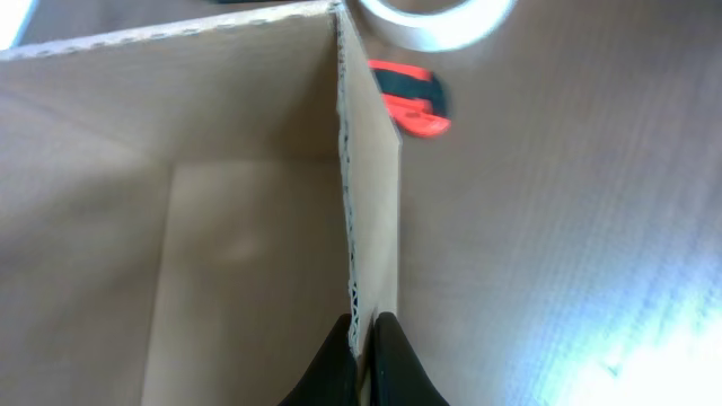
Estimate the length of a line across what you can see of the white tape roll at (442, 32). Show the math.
Actual span ≈ 7.2 cm
Edges: (372, 25), (498, 25)
Span in the image = 498 − 372 = 126 px
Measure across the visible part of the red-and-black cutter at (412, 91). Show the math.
Actual span ≈ 4.4 cm
Edges: (401, 65), (431, 137)
Span in the image = √((431 − 401)² + (137 − 65)²) = 78 px
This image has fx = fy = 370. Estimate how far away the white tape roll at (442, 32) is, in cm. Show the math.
Depth = focal length × actual span / span in the image = 370 × 7.2 / 126 = 21.1 cm
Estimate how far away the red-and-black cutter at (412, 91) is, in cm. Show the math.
Depth = focal length × actual span / span in the image = 370 × 4.4 / 78 = 20.9 cm
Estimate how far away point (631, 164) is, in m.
0.18
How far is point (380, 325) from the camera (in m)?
0.08
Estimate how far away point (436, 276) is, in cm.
19.2
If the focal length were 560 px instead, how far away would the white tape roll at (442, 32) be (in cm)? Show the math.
Depth = focal length × actual span / span in the image = 560 × 7.2 / 126 = 32.0 cm
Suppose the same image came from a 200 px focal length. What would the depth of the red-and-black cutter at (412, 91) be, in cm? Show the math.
Depth = focal length × actual span / span in the image = 200 × 4.4 / 78 = 11.3 cm
